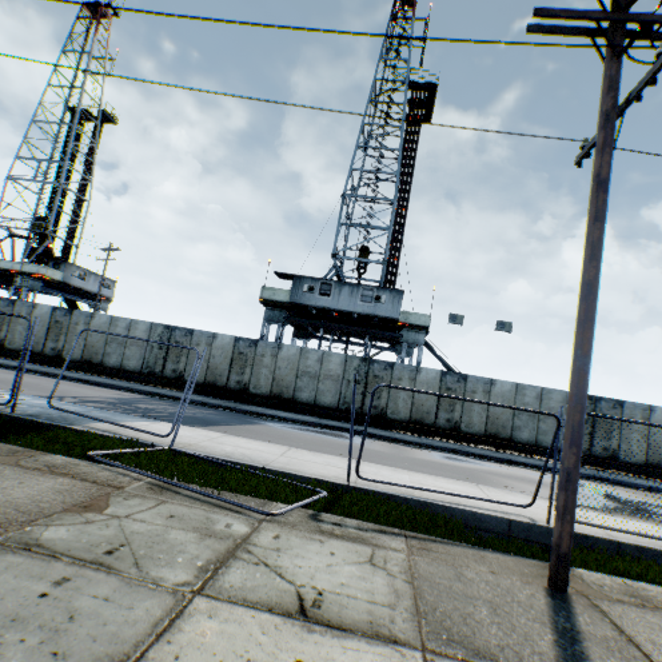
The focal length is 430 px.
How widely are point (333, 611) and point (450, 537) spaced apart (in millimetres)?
3326

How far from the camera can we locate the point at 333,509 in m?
6.82

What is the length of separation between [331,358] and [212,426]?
9342 millimetres

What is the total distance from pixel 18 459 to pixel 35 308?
22474mm

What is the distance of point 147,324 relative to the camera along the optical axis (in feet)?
78.1

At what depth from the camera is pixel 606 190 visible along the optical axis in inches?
216

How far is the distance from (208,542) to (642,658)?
13.8 ft

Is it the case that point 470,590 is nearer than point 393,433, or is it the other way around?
point 470,590

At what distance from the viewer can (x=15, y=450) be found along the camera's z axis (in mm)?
6748

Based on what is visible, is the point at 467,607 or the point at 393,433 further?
the point at 393,433

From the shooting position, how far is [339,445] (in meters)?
14.8

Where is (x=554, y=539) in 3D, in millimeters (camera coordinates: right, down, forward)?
(2647, 2480, 5042)

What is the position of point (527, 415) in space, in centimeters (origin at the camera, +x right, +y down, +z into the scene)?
(963, 418, 2085)

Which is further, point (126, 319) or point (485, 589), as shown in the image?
point (126, 319)

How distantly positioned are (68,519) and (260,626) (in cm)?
261

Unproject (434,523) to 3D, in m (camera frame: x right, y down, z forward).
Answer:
(1.70, 3.17, 6.98)

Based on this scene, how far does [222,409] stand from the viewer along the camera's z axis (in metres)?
19.5

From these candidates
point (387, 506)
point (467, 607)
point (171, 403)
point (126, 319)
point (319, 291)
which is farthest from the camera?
point (319, 291)

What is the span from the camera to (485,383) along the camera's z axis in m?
21.3

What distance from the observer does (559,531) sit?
5.01m

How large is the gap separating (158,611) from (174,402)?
16823 mm

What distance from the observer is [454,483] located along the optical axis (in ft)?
34.0

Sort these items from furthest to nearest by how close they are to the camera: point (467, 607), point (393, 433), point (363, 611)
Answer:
point (393, 433) > point (467, 607) > point (363, 611)
